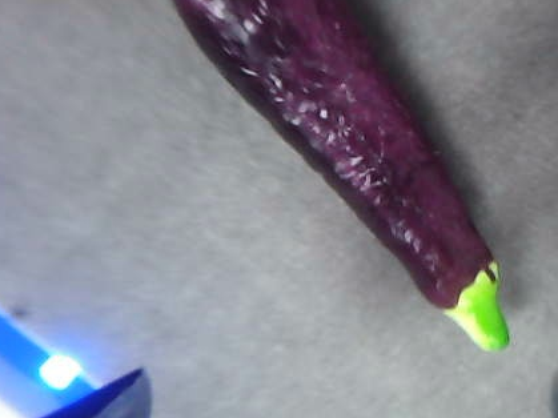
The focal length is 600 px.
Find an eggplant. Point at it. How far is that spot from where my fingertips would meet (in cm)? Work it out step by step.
Where the fingertips would meet: at (356, 383), depth ≈ 13.4 cm
Eggplant: at (332, 123), depth ≈ 19.8 cm
Ahead = object depth - fingertip depth = 19.8 - 13.4 = 6.4 cm
Right of the fingertips ≈ -0.8 cm
Down from the fingertips ≈ -7.4 cm
Distance = √(ahead² + right² + down²) = √(6.4² + (-0.8)² + (-7.4)²) = 9.8 cm
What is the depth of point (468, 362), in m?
0.26
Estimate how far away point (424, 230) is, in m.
0.21
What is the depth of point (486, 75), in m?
0.23
